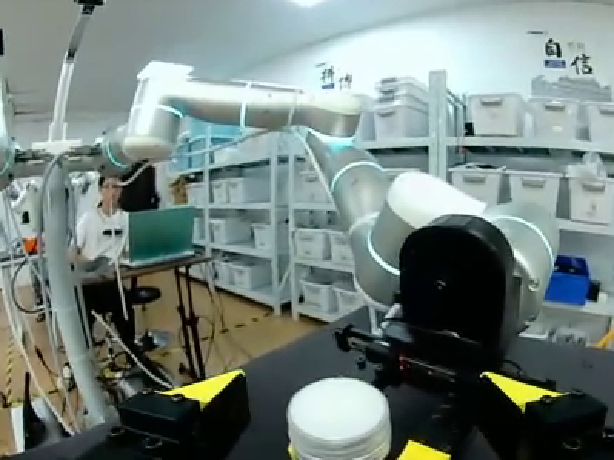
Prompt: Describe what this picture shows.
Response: A robot arm works over a dark table in a room lined with storage shelves, while a person sits at a desk with a laptop in the background.

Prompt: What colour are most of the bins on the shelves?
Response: Most of the bins on the shelves are white.

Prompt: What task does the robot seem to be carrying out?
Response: It seems to be handling a round white object on a dark table with its gripper.

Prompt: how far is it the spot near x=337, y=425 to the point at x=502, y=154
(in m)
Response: 2.10

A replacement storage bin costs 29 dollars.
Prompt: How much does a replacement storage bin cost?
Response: A replacement storage bin costs 29 dollars.

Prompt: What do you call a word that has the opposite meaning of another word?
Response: A word with the opposite meaning is called an antonym.

